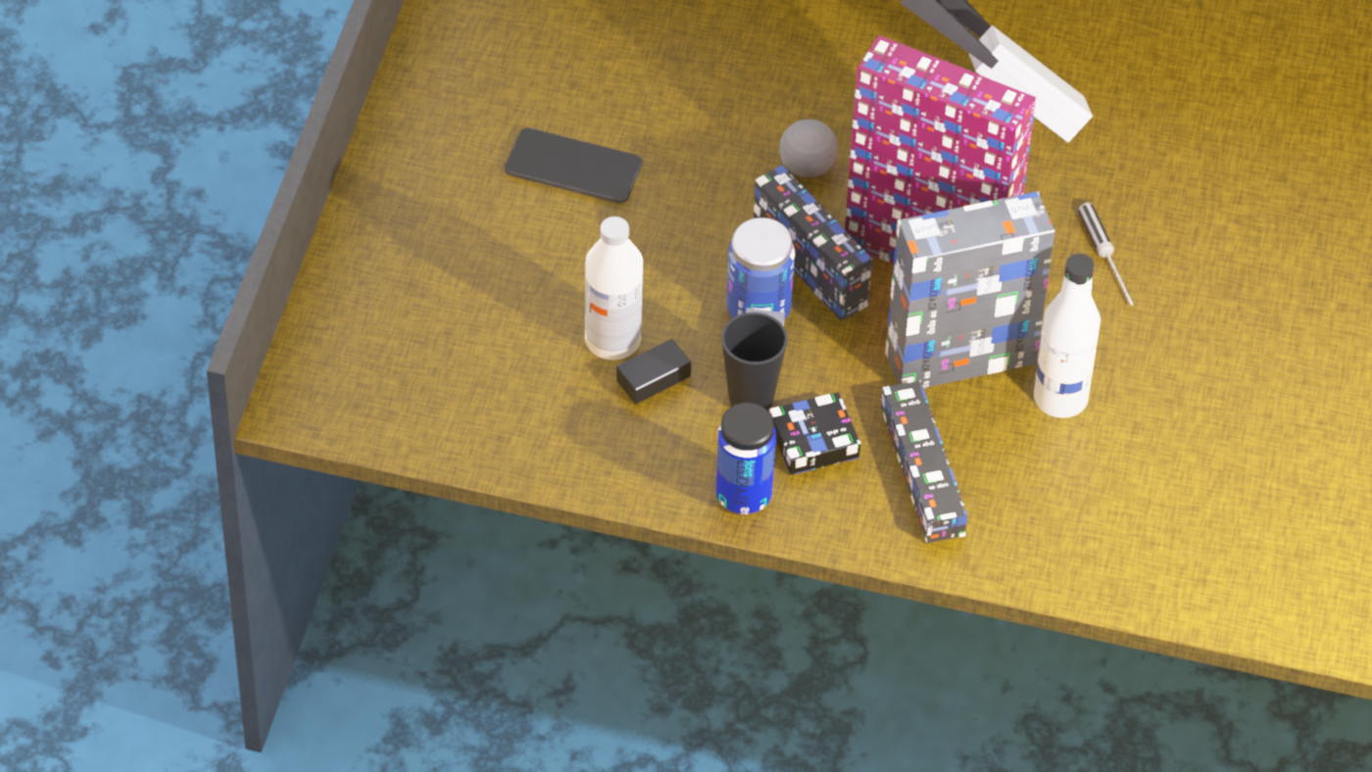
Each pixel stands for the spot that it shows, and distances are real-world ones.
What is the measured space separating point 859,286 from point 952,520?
12.70 inches

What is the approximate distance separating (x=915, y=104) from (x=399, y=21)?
28.94 inches

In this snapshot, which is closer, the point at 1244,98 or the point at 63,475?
the point at 1244,98

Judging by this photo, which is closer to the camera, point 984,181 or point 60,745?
point 984,181

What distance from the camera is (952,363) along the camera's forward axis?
16.258 feet

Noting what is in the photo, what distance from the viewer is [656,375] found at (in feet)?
16.221

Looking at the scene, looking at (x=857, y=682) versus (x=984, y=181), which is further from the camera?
(x=857, y=682)

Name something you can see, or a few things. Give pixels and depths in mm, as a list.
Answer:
- block (654, 371): 4947 mm
- box (816, 243): 4987 mm

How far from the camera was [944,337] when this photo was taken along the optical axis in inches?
193.39

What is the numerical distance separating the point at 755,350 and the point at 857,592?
69.9 cm

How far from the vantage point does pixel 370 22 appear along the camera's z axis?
16.914 ft

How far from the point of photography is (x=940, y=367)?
4.955 m

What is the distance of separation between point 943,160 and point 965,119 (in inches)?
3.25

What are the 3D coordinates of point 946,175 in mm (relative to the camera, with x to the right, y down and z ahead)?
(284, -229, 4922)

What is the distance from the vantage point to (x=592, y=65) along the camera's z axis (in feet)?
17.233

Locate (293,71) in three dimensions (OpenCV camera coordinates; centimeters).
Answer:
(-52.6, -42.2, 605.6)

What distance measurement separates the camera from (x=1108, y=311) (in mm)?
5048

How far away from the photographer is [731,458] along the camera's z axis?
15.715ft
